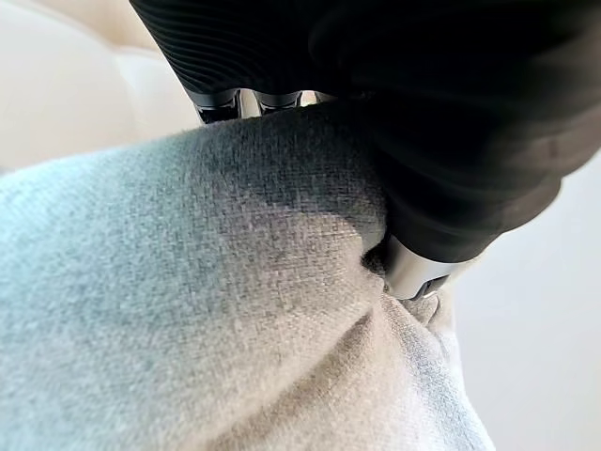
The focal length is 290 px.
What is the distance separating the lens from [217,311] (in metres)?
0.076

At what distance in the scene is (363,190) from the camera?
68 millimetres

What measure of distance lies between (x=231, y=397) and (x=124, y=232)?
0.052 meters

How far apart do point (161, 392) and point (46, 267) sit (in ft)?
0.143

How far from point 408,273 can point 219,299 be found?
50 millimetres

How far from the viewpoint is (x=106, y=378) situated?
7.4cm

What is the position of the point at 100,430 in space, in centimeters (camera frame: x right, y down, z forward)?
(-5.2, 4.8, 7.4)

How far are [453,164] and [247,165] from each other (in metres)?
0.046

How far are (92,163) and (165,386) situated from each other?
0.062 meters

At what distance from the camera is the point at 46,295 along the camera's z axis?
0.074 m

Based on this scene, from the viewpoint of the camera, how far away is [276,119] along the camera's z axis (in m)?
0.075

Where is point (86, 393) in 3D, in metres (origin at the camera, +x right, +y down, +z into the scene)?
(-0.056, 0.038, 0.074)

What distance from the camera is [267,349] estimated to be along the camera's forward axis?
0.261 feet

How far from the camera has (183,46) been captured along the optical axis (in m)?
0.070

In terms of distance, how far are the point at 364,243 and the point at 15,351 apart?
9.3 cm

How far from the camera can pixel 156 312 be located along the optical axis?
0.074 m

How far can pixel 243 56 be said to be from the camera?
0.069 m

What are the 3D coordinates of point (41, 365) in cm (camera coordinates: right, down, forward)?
(-6.7, 3.1, 7.4)
